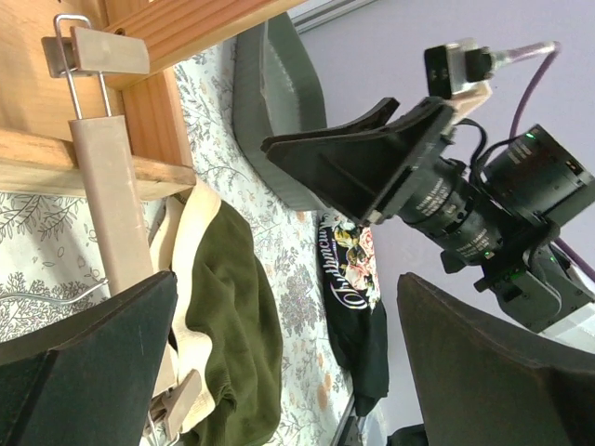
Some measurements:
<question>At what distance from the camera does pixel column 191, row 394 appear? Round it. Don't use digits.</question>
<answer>thirty-one centimetres</answer>
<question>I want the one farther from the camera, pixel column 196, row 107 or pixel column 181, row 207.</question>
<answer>pixel column 196, row 107</answer>
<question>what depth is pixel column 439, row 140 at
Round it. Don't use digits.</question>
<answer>twenty-eight centimetres</answer>
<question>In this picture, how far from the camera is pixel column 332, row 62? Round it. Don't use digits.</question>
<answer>eighty-five centimetres</answer>
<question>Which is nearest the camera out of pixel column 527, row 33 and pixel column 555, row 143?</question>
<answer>pixel column 555, row 143</answer>
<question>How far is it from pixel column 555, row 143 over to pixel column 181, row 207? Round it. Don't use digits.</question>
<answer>thirty centimetres</answer>
